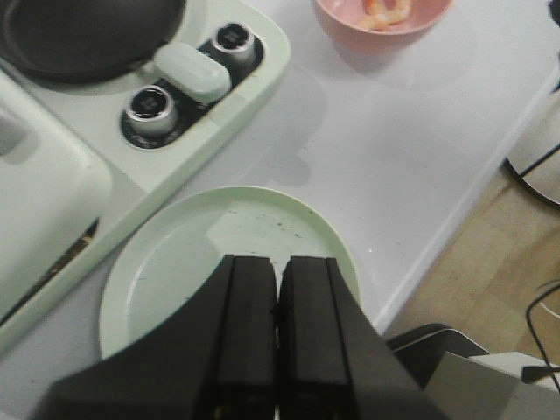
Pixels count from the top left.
<question>Say which is nearer to the lens: pixel column 277, row 115 or pixel column 388, row 374.</question>
<answer>Pixel column 388, row 374</answer>
<question>How far does pixel column 265, row 89 sit from pixel column 112, row 297, in millimetres?</question>
<answer>195 mm</answer>
<question>What's the z-distance of pixel column 350, row 103 from the camera, in millimetres?</question>
<answer>409 mm</answer>
<question>Find the depth of pixel column 265, row 89. (Unit: millimetres)</question>
<answer>345 mm</answer>
<question>Depth to pixel column 112, row 297, please. (Unit: millimetres)</question>
<answer>312 mm</answer>
